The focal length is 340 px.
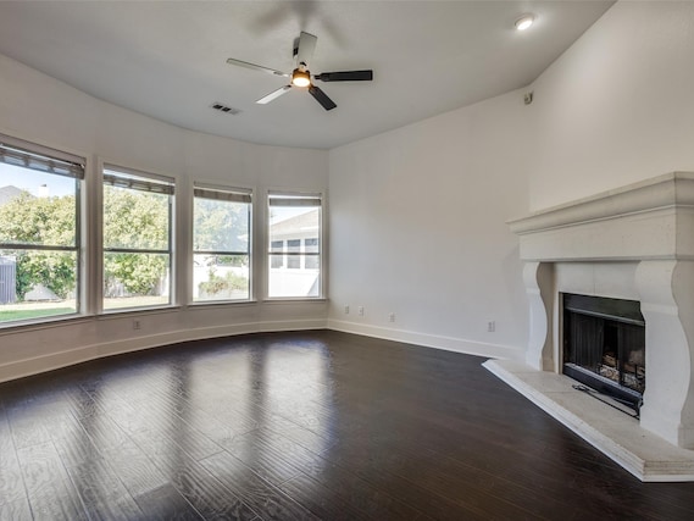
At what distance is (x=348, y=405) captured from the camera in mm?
2795

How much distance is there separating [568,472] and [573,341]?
5.48ft

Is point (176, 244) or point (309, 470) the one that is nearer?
point (309, 470)

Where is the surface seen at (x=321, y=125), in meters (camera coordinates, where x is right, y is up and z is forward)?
(-0.37, 1.95, 4.87)

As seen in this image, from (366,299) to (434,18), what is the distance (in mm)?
3818

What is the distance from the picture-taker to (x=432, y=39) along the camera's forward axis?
117 inches

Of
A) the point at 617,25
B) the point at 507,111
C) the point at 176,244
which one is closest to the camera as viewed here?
the point at 617,25

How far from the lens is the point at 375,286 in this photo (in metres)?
5.39

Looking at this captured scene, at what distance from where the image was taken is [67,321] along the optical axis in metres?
3.84

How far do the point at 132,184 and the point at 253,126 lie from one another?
1819 mm

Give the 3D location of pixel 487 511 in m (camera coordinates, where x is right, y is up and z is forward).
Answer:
(0.67, -1.19, 1.60)

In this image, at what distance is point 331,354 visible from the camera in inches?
171

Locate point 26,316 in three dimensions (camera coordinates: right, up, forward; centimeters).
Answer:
(-336, -59, 356)

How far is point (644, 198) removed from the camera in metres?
2.07

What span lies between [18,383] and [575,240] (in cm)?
522

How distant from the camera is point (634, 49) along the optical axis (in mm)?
2450

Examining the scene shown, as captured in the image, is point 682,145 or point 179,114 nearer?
point 682,145

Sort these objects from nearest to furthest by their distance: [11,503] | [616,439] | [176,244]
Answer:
1. [11,503]
2. [616,439]
3. [176,244]

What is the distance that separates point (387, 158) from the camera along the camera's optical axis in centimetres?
523

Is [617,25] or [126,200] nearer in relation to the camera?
[617,25]

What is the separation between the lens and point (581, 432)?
7.58 ft

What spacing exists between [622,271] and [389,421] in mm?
2083

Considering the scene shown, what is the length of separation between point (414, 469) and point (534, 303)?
2347 mm
